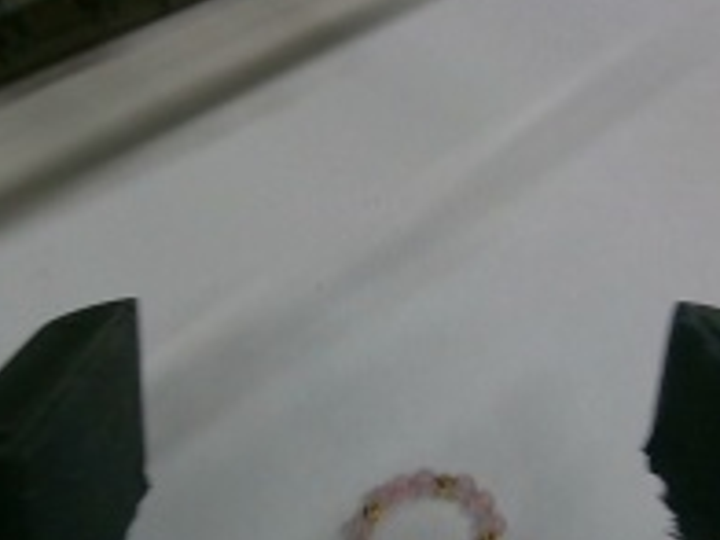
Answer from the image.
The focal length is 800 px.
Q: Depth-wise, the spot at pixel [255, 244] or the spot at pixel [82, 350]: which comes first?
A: Pretty sure it's the spot at pixel [82, 350].
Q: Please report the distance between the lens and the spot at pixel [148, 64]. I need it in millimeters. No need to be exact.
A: 220 millimeters or so.
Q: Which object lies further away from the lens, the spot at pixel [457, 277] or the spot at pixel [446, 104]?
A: The spot at pixel [446, 104] is farther.
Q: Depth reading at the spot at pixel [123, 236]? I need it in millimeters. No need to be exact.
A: The spot at pixel [123, 236] sits about 181 millimeters away.
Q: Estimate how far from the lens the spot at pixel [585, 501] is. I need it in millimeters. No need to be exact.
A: About 151 millimeters from the camera.
